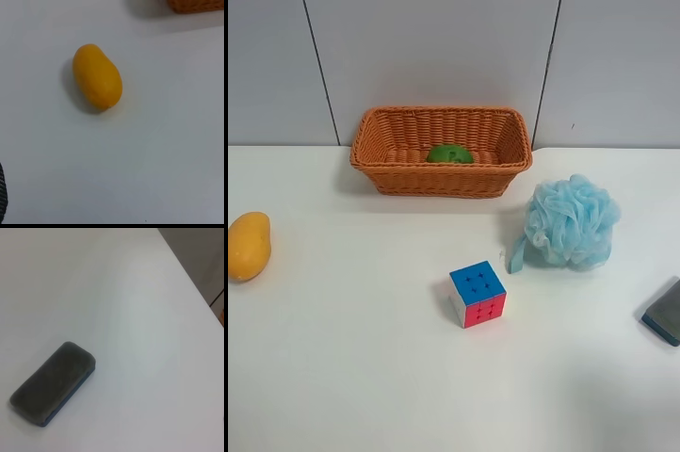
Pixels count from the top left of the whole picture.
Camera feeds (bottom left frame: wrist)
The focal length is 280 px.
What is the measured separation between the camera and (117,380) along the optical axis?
310 mm

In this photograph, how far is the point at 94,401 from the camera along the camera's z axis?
0.971ft

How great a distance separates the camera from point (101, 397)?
0.979ft

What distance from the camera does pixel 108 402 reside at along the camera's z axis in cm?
29.4

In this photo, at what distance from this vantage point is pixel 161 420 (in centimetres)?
28.2

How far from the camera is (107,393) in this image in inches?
11.83
